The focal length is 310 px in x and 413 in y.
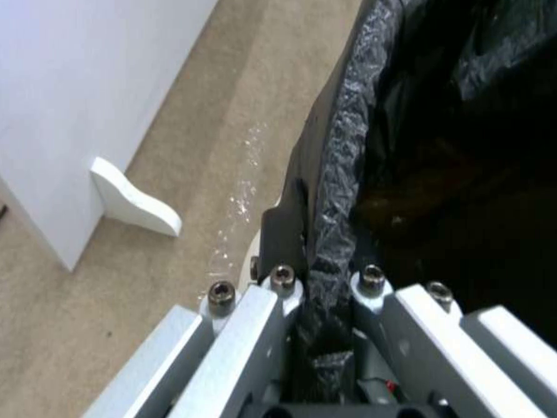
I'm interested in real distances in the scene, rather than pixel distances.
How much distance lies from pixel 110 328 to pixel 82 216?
0.475 ft

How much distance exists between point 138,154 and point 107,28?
0.718 feet

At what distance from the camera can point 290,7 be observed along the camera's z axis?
3.205 feet

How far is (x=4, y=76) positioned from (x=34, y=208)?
0.131 meters

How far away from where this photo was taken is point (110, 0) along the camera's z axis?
464 millimetres

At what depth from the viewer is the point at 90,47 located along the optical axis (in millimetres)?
443

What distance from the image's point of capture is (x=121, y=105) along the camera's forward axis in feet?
1.786

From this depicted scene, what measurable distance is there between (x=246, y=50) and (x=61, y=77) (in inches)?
20.83

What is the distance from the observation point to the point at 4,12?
31.5 centimetres

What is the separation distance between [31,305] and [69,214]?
0.452 ft

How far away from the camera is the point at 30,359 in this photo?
46.1cm

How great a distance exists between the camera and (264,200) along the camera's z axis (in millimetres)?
641

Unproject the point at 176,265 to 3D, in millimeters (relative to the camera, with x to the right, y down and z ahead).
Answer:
(-184, 76, 555)

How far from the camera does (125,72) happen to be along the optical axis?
539 millimetres

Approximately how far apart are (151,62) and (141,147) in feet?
0.442

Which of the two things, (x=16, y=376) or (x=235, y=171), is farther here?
(x=235, y=171)

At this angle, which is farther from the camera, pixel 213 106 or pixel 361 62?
pixel 213 106

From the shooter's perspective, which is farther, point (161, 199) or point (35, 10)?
point (161, 199)

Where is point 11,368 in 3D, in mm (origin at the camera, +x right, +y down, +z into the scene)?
(-396, 178, 454)

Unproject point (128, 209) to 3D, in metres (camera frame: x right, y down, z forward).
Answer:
(-0.267, 0.000, 0.544)

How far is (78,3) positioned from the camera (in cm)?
40.5

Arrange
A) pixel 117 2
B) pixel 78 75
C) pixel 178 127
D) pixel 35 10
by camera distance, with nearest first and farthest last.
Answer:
pixel 35 10
pixel 78 75
pixel 117 2
pixel 178 127

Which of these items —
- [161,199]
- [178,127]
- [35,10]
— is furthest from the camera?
[178,127]
